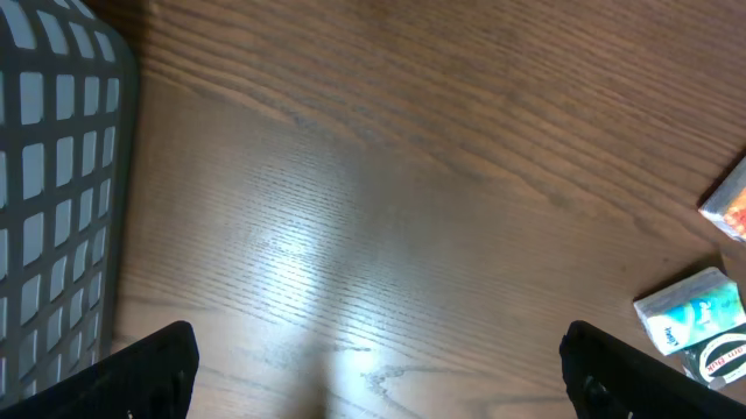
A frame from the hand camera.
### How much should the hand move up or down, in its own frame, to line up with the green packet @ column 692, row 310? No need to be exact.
0.15 meters down

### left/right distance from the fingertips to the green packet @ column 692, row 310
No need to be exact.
0.28 meters to the right

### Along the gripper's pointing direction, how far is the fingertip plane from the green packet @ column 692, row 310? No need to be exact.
0.18 meters

